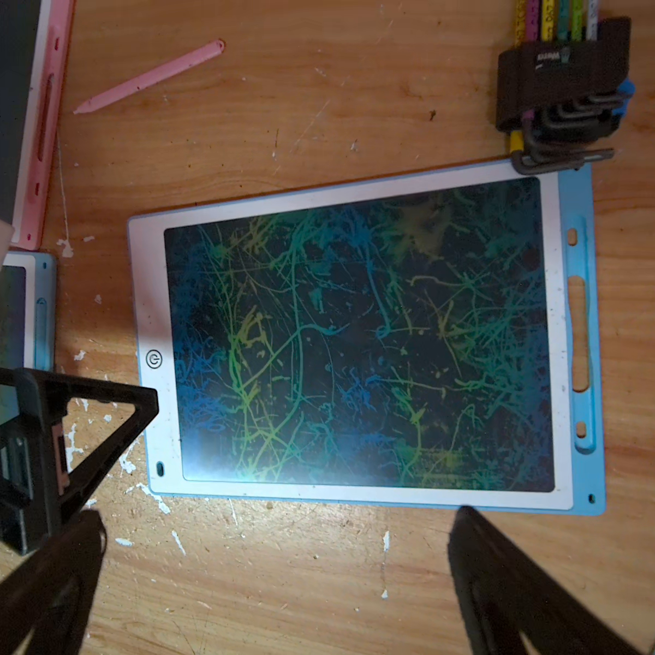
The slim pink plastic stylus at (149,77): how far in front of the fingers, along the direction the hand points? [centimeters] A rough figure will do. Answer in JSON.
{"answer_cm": 24}
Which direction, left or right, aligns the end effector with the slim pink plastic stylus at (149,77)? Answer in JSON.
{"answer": "left"}
